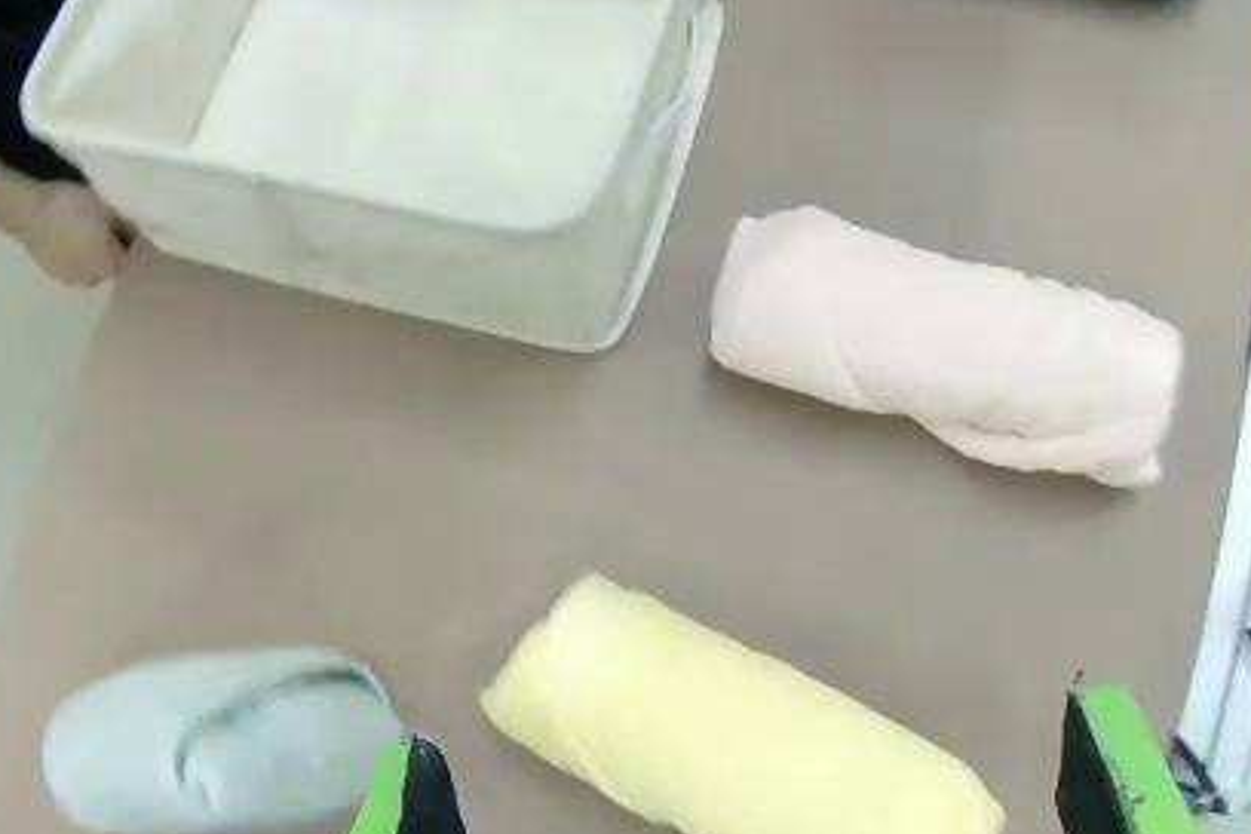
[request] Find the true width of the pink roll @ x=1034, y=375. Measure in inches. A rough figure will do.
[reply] 3 in
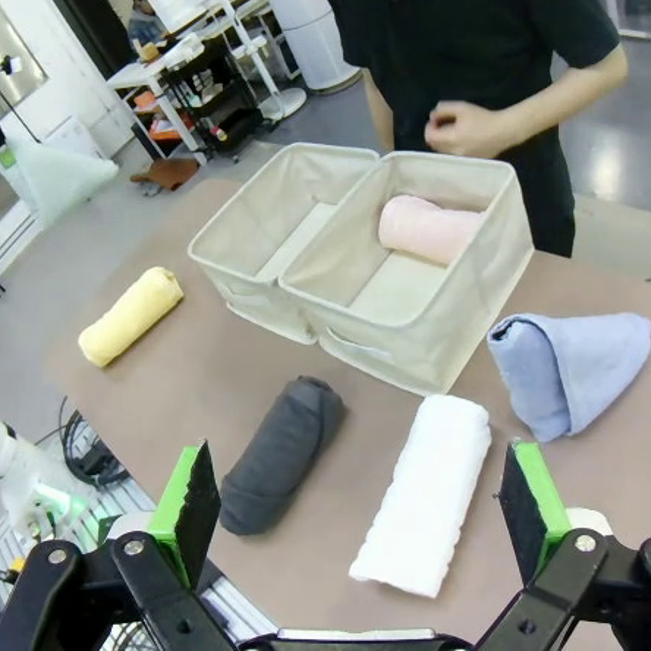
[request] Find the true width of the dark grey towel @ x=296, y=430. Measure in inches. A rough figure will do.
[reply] 3 in
